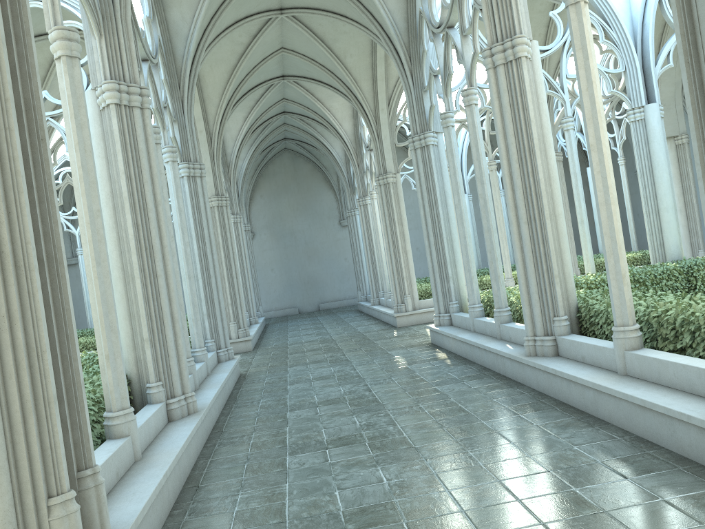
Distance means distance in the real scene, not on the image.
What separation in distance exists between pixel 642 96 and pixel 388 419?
9.20 m

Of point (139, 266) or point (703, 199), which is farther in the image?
point (139, 266)

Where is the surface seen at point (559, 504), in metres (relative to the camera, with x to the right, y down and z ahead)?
(1.33, 1.54, 3.93)

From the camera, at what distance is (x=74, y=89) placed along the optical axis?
5.16 meters

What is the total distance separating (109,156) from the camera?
21.9 feet

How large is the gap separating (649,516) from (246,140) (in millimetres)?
18832

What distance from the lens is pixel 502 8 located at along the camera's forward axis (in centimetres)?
721

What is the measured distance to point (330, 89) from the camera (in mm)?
17457

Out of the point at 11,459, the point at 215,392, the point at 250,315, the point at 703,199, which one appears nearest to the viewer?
the point at 11,459

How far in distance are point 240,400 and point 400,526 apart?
5.54 meters

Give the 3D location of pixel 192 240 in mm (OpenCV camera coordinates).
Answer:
(-2918, -446, 11131)

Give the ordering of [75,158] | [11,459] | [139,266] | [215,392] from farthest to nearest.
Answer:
[215,392] > [139,266] > [75,158] > [11,459]

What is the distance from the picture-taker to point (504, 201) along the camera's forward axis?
83.8 feet

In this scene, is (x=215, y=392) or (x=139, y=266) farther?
(x=215, y=392)

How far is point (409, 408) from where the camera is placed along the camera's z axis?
7057 millimetres

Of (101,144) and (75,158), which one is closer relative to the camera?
(75,158)

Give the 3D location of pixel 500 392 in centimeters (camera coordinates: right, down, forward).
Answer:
(175, 151, 720)

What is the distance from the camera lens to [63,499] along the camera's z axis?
3006 millimetres

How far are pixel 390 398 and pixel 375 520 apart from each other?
3660 mm

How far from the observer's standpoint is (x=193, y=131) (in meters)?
11.5

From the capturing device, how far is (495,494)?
424 cm

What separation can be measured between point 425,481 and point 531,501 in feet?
2.94

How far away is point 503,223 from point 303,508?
1343cm
